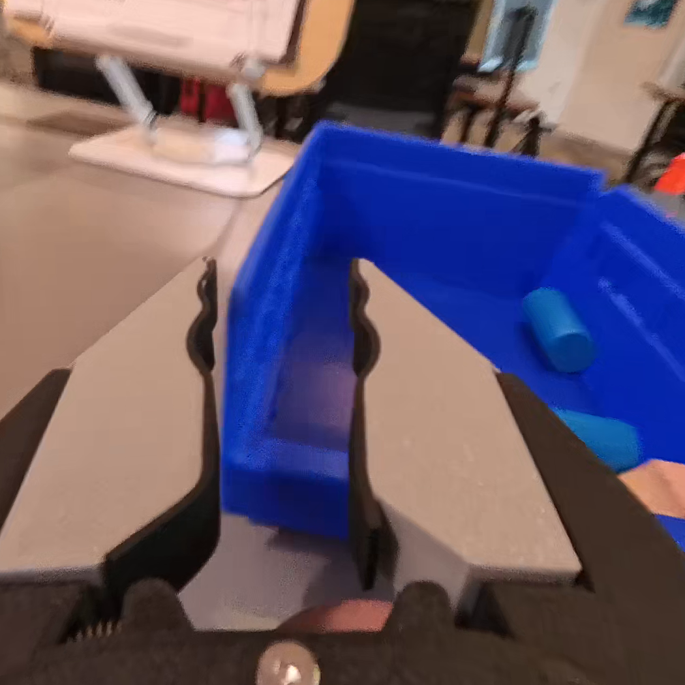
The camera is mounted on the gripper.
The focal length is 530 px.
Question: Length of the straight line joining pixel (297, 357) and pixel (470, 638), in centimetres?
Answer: ~25.3 cm.

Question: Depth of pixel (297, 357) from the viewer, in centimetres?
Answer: ~30.5 cm.

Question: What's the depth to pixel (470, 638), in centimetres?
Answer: ~5.6 cm.

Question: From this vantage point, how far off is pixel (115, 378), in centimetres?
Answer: ~8.8 cm.

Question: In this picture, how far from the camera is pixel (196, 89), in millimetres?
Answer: ~3190 mm.

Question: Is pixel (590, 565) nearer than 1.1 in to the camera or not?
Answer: No.

